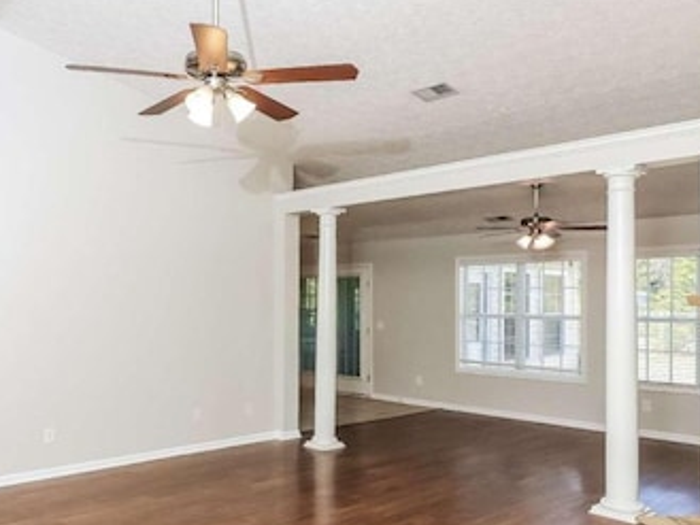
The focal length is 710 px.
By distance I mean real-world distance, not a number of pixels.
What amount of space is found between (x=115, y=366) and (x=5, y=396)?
0.99 m

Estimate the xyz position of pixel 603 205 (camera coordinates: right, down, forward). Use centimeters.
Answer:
(265, -58, 801)

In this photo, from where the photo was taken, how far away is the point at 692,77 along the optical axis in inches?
198

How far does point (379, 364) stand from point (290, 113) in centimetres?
737

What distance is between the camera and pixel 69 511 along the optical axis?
4.46 m

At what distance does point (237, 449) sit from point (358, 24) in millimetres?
3932

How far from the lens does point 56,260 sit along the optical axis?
18.2 ft

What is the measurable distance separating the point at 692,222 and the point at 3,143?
671 cm

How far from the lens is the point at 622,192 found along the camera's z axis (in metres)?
5.00

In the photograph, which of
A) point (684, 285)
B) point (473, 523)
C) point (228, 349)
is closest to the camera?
point (473, 523)

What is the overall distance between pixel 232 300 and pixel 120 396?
4.99ft

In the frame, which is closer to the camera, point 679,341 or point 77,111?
point 77,111

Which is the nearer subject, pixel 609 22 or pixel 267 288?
pixel 609 22

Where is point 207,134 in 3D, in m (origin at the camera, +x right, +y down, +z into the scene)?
(-1.35, -1.18, 6.71)

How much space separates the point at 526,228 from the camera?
313 inches

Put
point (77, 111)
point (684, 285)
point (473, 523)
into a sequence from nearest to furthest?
point (473, 523) → point (77, 111) → point (684, 285)

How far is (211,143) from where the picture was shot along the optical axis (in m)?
6.79

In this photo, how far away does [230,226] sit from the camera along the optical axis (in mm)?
6951

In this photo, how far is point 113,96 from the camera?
6.02 meters

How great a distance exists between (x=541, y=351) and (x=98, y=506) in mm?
6052

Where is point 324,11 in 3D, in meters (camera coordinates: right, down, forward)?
(-0.19, -1.59, 4.76)

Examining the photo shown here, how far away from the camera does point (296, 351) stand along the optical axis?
742 centimetres

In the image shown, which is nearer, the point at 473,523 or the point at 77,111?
the point at 473,523
